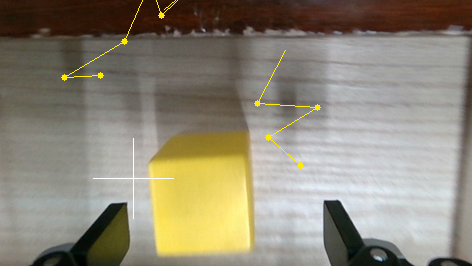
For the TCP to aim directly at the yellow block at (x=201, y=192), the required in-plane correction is 0.010 m to the left and 0.015 m up.
